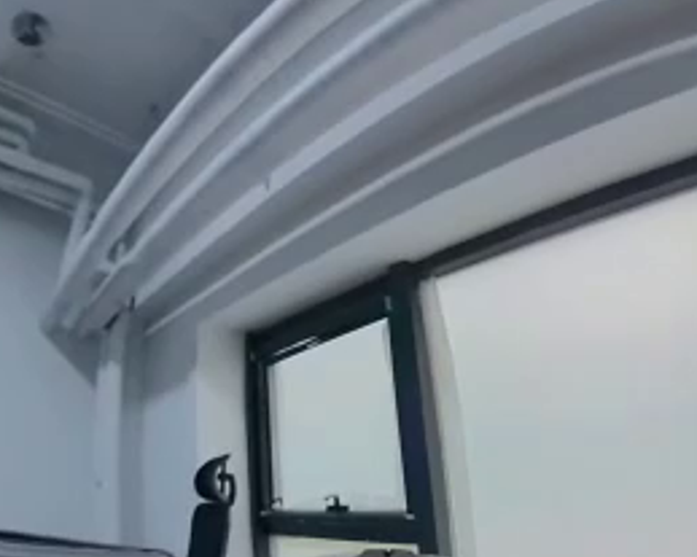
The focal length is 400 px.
Prompt: Order the spot at (x=291, y=450) and the spot at (x=415, y=205) by distance to the camera: which is closest?
Response: the spot at (x=415, y=205)

Prompt: In this picture, how far from the camera is the spot at (x=507, y=386)? No need to be exact.
Response: 1.1 m

Prompt: What's the z-distance of the spot at (x=162, y=512) from the camera? No need to be exact.
Response: 1.7 m

Prompt: the depth at the spot at (x=55, y=448)? No need to be exact.
Response: 1.9 m

Prompt: Nearer to camera: the spot at (x=106, y=378), or the spot at (x=625, y=297)?
Response: the spot at (x=625, y=297)

